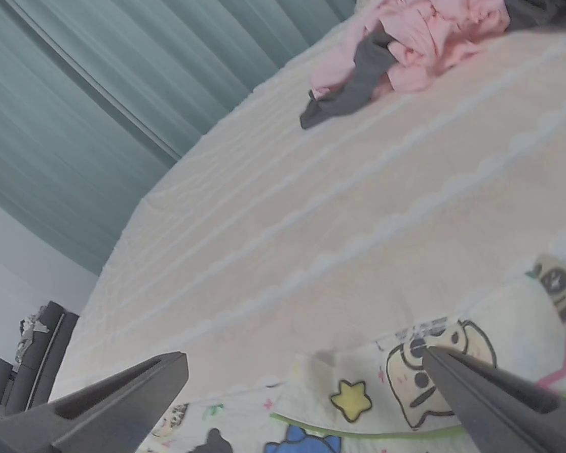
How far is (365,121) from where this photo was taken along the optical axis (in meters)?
0.290

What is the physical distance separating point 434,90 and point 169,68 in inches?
58.04

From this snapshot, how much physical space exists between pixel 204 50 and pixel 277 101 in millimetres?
909

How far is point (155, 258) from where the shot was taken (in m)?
0.525

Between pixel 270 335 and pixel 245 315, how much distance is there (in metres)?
0.042

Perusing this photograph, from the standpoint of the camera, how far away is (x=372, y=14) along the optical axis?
283 millimetres

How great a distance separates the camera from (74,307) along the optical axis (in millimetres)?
1921

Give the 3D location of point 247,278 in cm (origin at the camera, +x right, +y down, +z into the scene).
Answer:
(-3.5, 5.1, 25.7)

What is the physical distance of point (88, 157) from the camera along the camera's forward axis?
1.503 metres

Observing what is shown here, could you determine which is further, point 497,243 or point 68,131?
point 68,131

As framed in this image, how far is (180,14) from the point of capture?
1.078 metres

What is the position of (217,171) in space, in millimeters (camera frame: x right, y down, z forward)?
(-154, -127, 600)

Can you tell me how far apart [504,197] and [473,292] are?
6.4cm

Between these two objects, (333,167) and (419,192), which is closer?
(419,192)

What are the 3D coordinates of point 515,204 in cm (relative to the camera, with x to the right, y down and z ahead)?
(13.5, -1.3, 12.0)

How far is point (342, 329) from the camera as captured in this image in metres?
0.155

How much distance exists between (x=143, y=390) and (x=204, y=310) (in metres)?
0.217

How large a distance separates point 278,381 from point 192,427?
0.094m

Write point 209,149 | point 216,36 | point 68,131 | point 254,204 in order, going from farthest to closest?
point 68,131 > point 216,36 > point 209,149 > point 254,204

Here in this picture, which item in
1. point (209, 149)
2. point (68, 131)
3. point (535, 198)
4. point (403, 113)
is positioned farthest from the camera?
point (68, 131)

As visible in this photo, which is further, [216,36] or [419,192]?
[216,36]

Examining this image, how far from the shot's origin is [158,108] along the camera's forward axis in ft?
4.534

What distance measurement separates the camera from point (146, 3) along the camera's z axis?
101.8 centimetres
